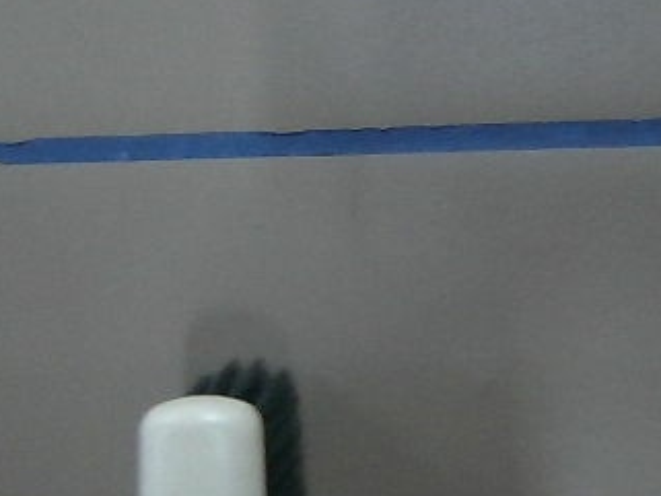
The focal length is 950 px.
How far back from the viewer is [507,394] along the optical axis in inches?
13.38

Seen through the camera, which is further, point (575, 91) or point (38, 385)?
point (38, 385)

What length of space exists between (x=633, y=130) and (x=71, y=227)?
214 mm

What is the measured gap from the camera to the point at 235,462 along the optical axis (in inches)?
12.01

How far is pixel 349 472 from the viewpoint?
0.352 metres

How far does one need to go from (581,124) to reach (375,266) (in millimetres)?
91

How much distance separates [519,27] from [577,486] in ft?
0.544

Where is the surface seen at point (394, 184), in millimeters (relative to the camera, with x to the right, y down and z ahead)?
(23, -23, 349)

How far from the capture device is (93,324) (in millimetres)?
375

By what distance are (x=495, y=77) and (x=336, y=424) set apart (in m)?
0.139

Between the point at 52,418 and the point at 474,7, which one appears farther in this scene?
the point at 52,418

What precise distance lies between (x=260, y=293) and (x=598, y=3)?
0.538 feet

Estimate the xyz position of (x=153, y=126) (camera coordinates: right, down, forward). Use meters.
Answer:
(-0.067, -0.047, 0.371)

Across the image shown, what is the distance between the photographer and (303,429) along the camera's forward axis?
355 millimetres

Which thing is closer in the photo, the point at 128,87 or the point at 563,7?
the point at 563,7

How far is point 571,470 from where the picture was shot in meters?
0.335

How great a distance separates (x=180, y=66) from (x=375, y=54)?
0.248ft

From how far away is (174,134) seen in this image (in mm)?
369

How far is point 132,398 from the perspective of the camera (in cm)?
37.1

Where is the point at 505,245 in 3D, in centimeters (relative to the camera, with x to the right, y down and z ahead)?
(6.3, -0.1, 34.0)

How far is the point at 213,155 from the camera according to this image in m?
0.365
